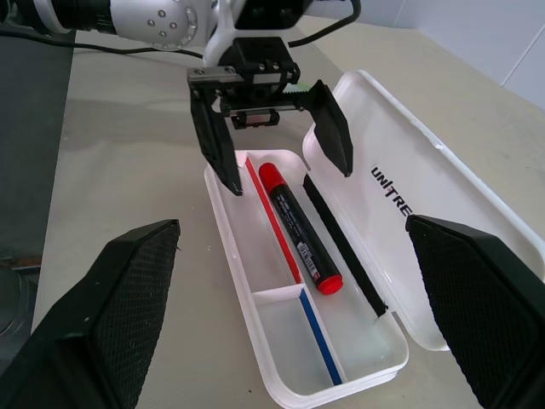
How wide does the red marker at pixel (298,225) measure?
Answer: About 0.017 m
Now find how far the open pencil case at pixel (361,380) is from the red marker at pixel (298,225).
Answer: About 0.108 m
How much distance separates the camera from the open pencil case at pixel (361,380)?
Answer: About 0.175 m
